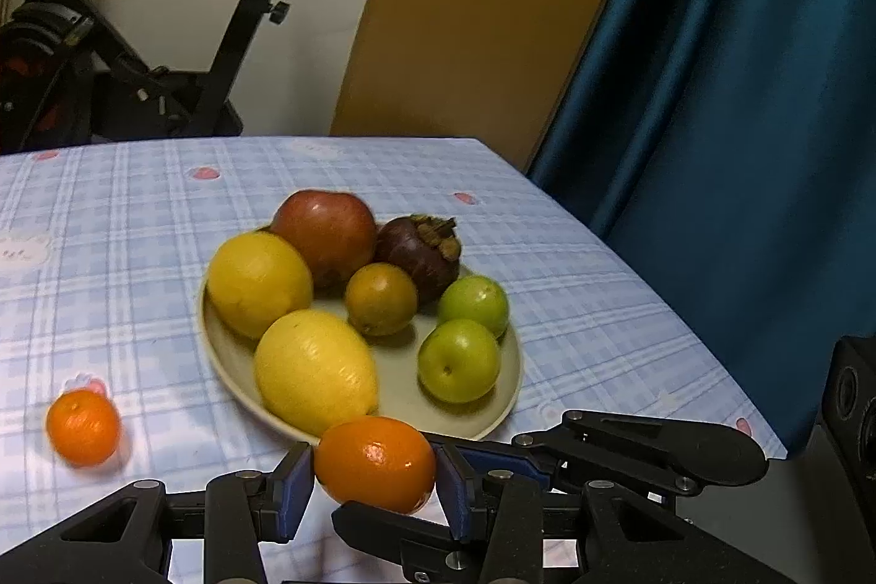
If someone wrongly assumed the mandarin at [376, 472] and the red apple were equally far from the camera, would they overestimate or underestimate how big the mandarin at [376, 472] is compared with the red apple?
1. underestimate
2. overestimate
2. overestimate
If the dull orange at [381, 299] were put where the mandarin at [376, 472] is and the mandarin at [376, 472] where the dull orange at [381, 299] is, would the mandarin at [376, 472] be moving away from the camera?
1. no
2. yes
2. yes
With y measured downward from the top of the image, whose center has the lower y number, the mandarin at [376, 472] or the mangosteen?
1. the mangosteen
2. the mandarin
1. the mangosteen
